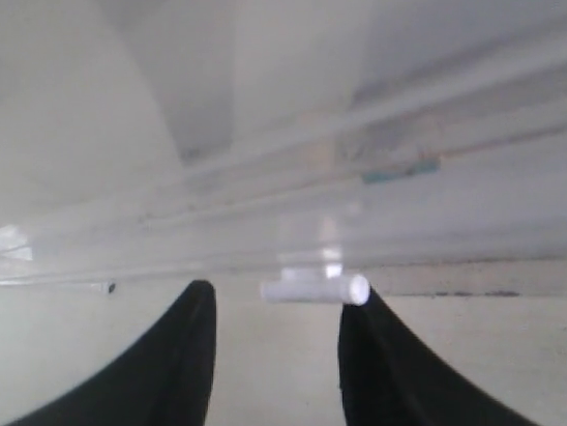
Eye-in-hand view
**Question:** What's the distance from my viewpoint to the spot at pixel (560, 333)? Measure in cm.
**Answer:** About 11.3 cm

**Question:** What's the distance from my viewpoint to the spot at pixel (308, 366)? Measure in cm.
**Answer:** About 16.3 cm

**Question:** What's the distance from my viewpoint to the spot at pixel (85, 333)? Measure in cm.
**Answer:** About 28.4 cm

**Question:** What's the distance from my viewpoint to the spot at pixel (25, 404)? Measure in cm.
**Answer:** About 32.6 cm

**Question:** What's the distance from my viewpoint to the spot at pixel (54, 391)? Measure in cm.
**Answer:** About 29.9 cm

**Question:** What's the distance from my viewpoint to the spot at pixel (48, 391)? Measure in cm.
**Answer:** About 30.5 cm

